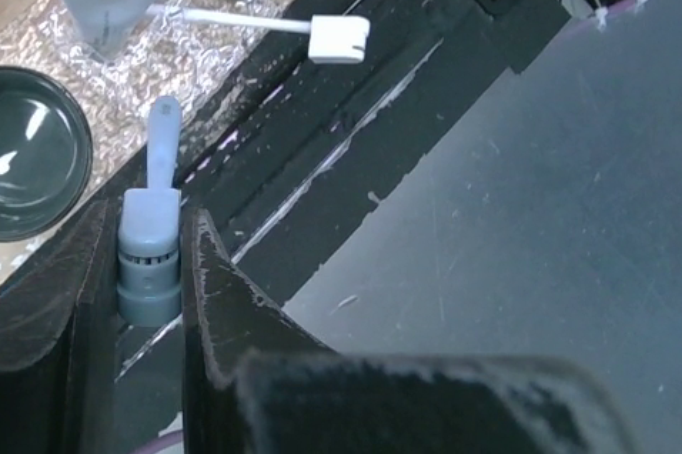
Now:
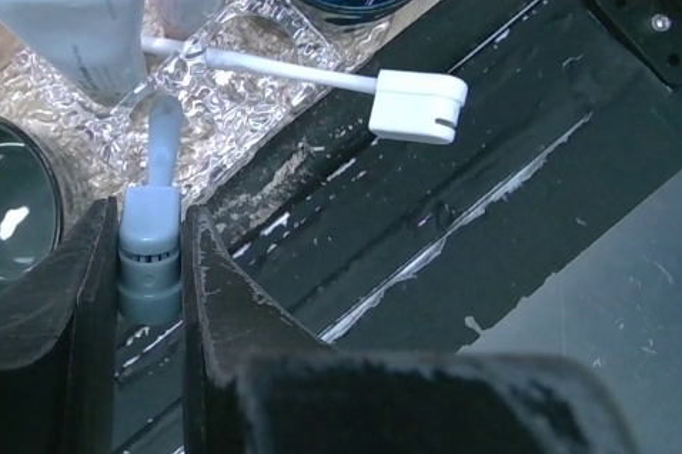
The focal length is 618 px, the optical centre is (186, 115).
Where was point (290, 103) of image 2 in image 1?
[246, 45]
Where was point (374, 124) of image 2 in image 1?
[314, 54]
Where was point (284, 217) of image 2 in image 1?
[234, 134]
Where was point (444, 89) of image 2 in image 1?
[357, 25]
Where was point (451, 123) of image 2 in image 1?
[362, 48]
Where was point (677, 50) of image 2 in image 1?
out of view
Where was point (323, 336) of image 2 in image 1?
[269, 219]
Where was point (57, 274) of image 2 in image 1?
on the gripper
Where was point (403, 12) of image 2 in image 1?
out of view
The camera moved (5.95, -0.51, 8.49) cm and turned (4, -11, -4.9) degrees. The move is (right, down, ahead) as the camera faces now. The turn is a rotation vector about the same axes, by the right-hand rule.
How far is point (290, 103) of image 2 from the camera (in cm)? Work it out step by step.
In image 1: (246, 45)
Lens distortion: small
Without the rotation = (246, 45) rotated by (-4, 11, 4.9) degrees = (373, 97)
Shift in x = 373 − 290 = 83 px
Pixels from centre = 373 − 186 = 187 px
Depth = (focal length × move right − pixels from centre × move ahead) / shift = (618 × 5.95 − 187 × 8.49) / 83 = (3677.1 − 1587.63) / 83 = 2089.47 / 83 = 25.2 cm
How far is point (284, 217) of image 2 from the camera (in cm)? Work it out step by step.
In image 1: (234, 134)
Lens distortion: small
Without the rotation = (234, 134) rotated by (-4, 11, 4.9) degrees = (353, 188)
Shift in x = 353 − 284 = 69 px
Pixels from centre = 353 − 186 = 167 px
Depth = (focal length × move right − pixels from centre × move ahead) / shift = (618 × 5.95 − 167 × 8.49) / 69 = (3677.1 − 1417.83) / 69 = 2259.27 / 69 = 32.7 cm
